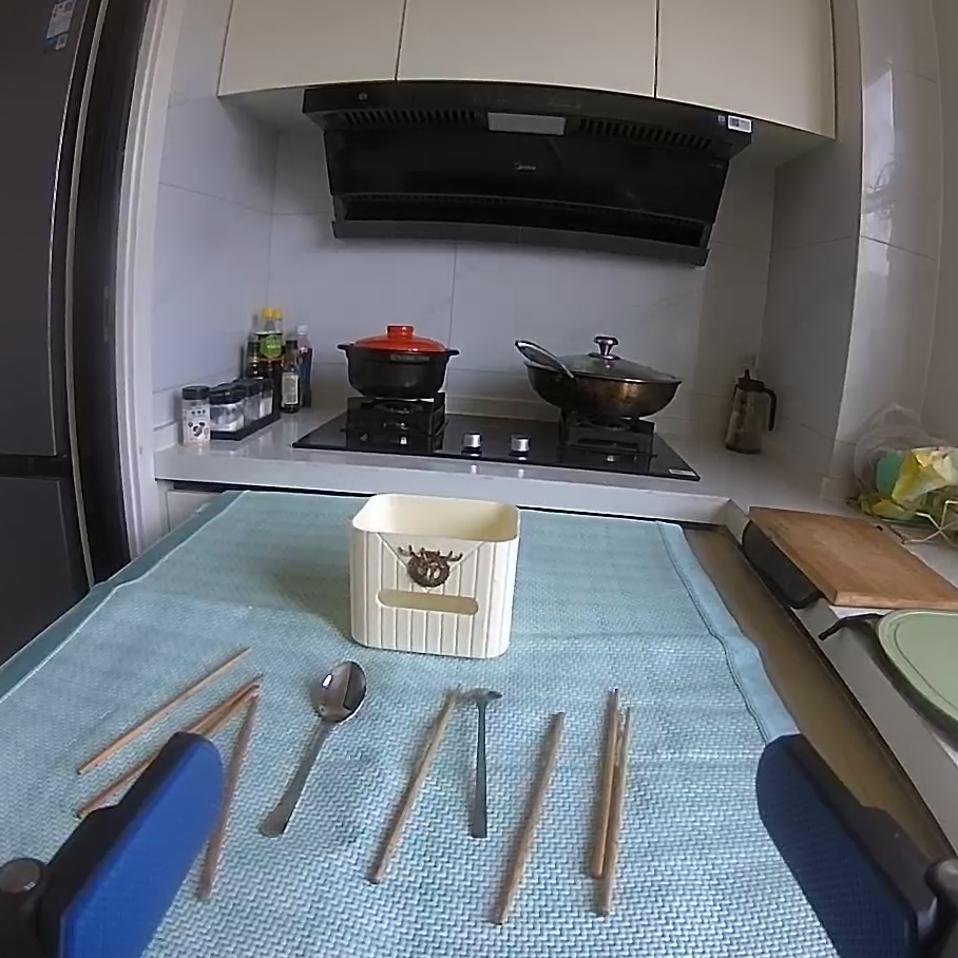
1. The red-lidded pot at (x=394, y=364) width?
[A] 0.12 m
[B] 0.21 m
B
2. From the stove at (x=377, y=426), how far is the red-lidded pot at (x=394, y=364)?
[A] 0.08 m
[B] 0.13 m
B
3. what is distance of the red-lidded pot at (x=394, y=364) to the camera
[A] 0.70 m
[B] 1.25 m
B
